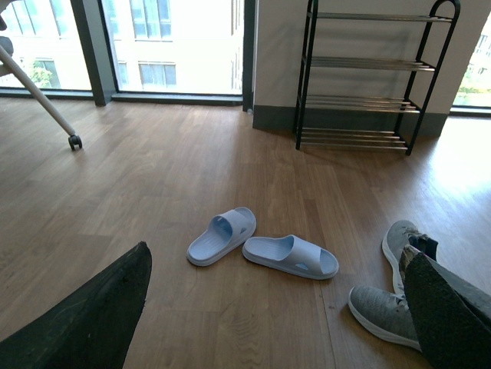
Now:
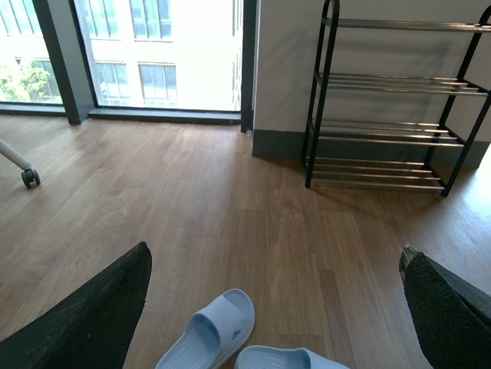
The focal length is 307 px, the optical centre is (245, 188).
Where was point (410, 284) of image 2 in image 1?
on the gripper
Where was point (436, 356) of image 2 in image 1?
on the gripper
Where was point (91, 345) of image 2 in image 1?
on the gripper
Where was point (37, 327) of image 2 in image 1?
on the gripper
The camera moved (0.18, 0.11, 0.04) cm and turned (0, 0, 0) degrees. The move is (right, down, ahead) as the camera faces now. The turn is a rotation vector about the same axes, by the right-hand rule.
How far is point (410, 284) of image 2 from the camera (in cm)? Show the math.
Same point in image 1: it moves with the camera, so can't triangulate
Estimated depth ≈ 8.9 cm
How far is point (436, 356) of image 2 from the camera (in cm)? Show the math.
Same point in image 1: it moves with the camera, so can't triangulate
Estimated depth ≈ 8.2 cm
